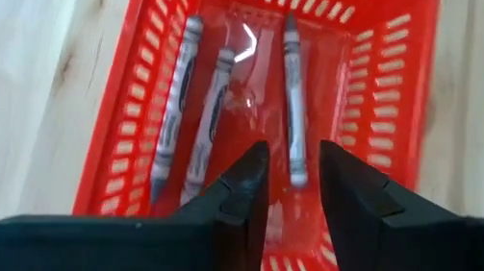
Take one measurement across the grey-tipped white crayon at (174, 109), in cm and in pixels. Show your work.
True size ≈ 9.3 cm
Edges: (153, 203), (196, 16)
Size in the image = √((196 − 153)² + (203 − 16)²) = 192 px
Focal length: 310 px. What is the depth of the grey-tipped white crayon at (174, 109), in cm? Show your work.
Distance from the camera = focal length × true size / size in the image = 310 × 9.3 / 192 = 15.0 cm
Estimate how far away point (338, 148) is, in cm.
9.7
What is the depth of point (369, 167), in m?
0.082
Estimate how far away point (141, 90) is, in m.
0.121
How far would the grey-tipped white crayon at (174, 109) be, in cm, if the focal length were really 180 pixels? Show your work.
Distance from the camera = focal length × true size / size in the image = 180 × 9.3 / 192 = 8.7 cm
